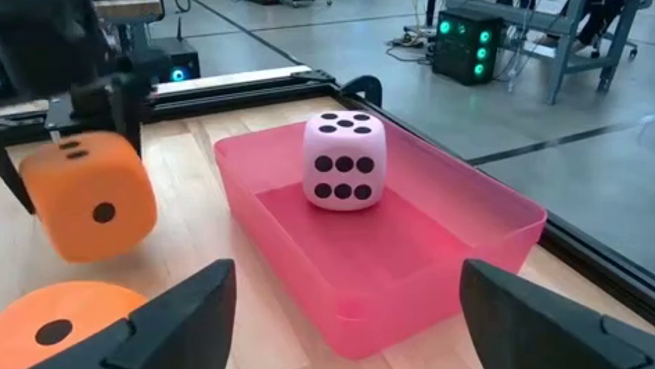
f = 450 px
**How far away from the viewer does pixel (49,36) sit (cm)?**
27.9 cm.

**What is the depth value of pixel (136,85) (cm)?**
That's 34.7 cm.

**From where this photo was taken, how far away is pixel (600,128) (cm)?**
Somewhere near 284.0 cm.

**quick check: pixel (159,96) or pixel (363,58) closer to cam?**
Pixel (159,96), it seems.

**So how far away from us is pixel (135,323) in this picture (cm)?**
Its depth is about 6.9 cm.

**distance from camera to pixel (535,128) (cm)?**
The camera is 282.1 cm from pixel (535,128).

